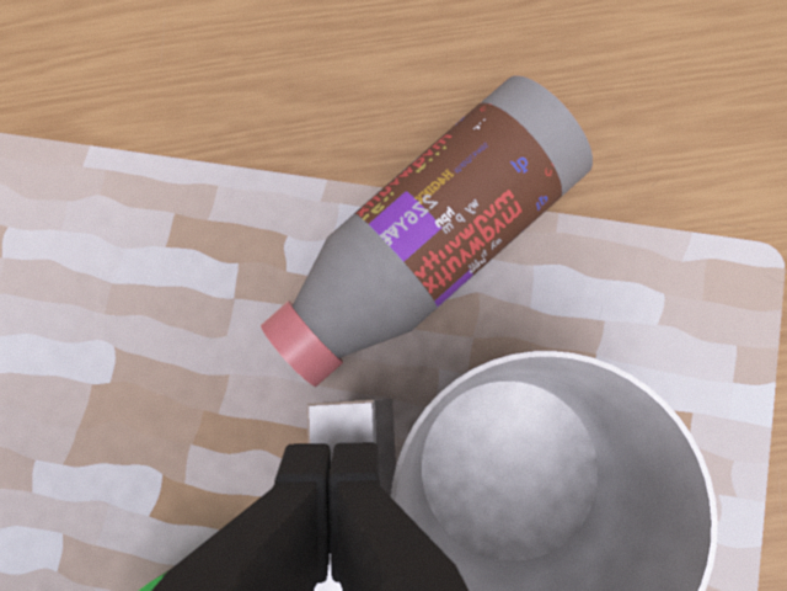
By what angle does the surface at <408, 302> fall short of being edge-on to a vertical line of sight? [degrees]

43

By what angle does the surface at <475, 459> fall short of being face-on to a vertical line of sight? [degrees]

0

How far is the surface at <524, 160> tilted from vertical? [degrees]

70

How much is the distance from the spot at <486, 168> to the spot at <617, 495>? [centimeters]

12

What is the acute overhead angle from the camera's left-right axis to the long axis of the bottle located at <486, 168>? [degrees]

42

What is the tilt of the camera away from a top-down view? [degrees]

9

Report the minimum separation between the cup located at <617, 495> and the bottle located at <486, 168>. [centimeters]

3

